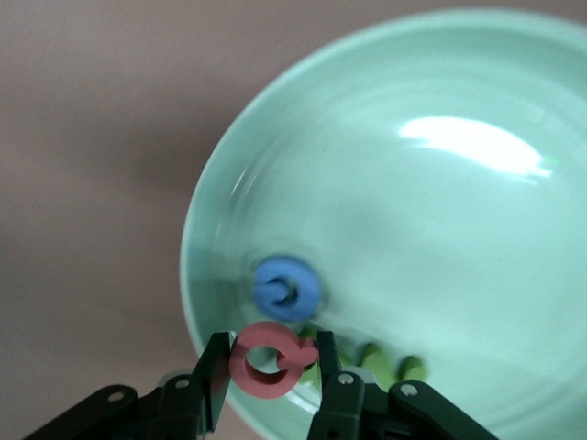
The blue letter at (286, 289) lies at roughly 16.2cm from the camera.
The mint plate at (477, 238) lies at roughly 15.8cm from the camera.
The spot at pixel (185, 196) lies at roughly 16.3cm from the camera.
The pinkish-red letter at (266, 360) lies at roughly 16.0cm from the camera.
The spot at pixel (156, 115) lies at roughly 15.6cm from the camera.
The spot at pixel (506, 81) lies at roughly 13.8cm from the camera.
